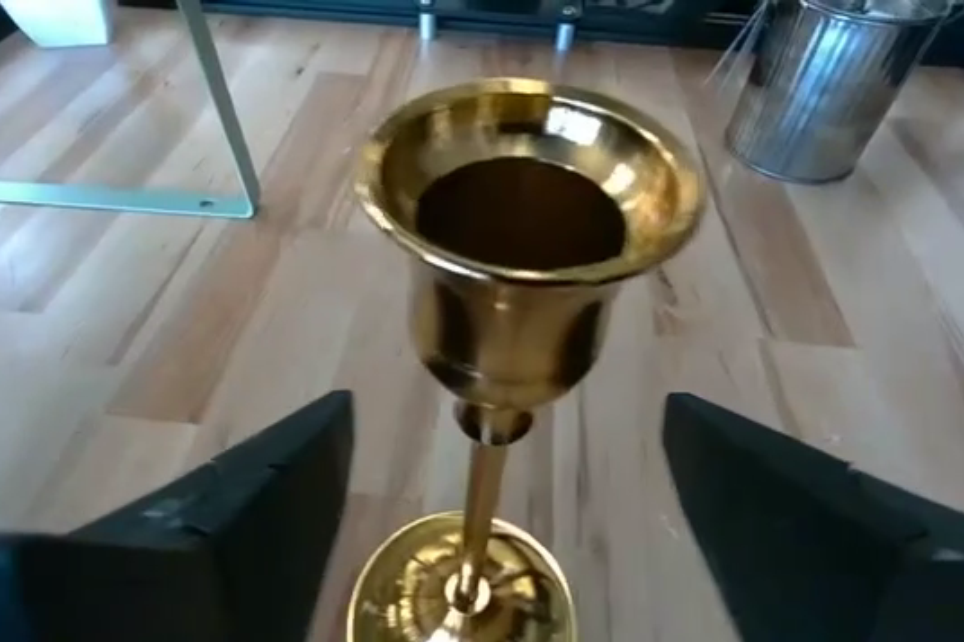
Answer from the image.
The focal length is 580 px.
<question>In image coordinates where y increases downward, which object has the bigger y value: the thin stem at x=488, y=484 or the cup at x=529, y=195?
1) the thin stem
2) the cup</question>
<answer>1</answer>
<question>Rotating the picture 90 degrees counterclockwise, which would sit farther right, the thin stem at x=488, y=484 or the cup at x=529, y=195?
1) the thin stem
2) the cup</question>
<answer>1</answer>
